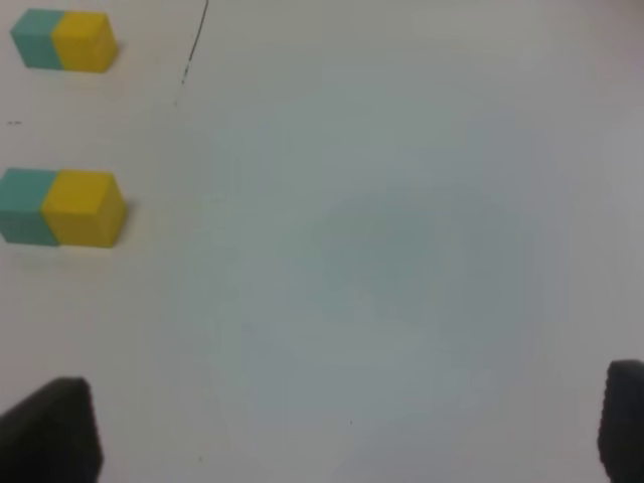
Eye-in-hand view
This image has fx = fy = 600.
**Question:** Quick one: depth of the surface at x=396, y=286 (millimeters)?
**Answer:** 425 millimeters

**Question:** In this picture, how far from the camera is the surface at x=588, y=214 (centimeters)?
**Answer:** 46.0 centimeters

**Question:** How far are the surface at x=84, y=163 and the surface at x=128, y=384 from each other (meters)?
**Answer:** 0.220 meters

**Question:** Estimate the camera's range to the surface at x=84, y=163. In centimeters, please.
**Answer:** 51.7 centimeters

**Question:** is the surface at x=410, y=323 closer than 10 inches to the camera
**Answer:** no

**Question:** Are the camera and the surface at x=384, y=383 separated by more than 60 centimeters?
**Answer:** no

